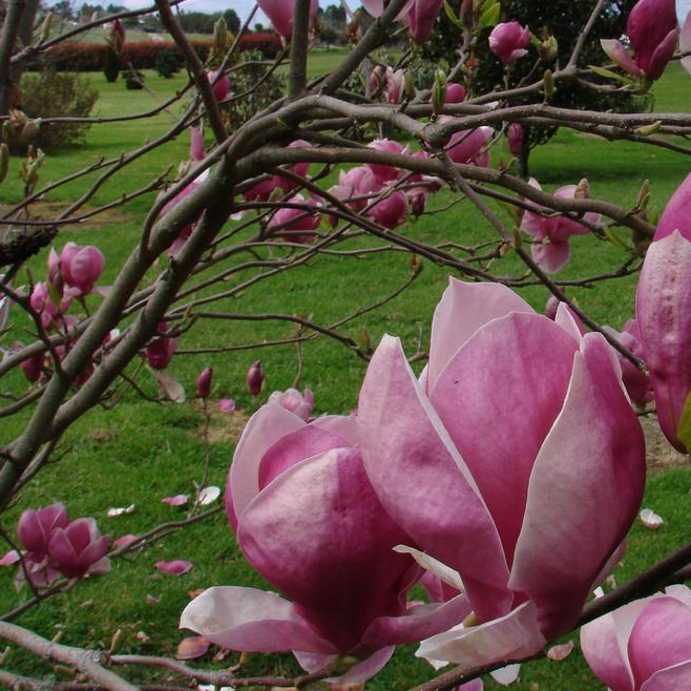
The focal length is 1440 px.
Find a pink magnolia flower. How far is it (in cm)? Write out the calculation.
Position in the image: (503, 464)
Edge pixels: (481, 287), (529, 651)
Size in the image = √((529 − 481)² + (651 − 287)²) = 367 px
Physical size ≈ 9.4 cm
Depth = focal length × physical size ÷ size in the image = 1440 × 9.4 ÷ 367 = 36.9 cm
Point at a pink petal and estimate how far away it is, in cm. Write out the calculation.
Position in the image: (580, 490)
Edge pixels: (547, 636), (612, 350)
Size in the image = √((612 − 547)² + (636 − 350)²) = 293 px
Physical size ≈ 7.5 cm
Depth = focal length × physical size ÷ size in the image = 1440 × 7.5 ÷ 293 = 36.9 cm
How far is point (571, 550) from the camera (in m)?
0.370
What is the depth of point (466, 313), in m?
0.414
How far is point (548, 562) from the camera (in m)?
0.370
